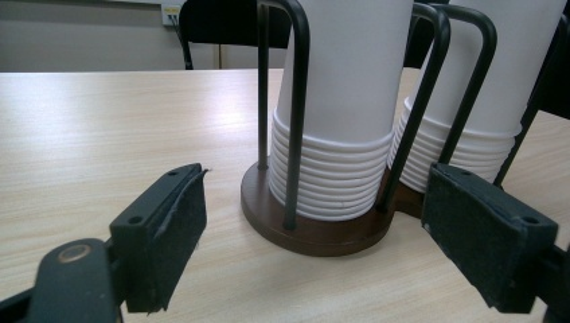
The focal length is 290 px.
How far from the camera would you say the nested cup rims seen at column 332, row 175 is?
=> 16.1 cm
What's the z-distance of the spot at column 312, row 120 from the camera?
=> 15.2 cm
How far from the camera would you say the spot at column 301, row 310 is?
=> 14.1 cm
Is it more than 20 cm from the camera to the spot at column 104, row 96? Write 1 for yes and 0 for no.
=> 1
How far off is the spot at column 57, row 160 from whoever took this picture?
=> 23.0 cm
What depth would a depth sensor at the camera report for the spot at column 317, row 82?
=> 14.3 cm
